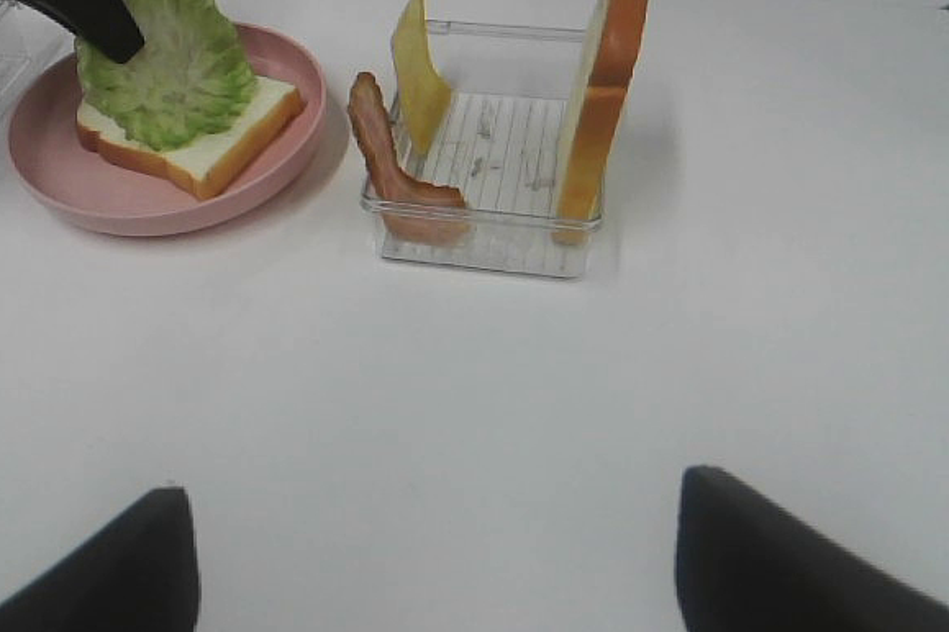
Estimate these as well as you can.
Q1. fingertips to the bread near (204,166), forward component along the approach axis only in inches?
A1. 16.0 inches

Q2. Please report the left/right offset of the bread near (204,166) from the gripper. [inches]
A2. left 5.0 inches

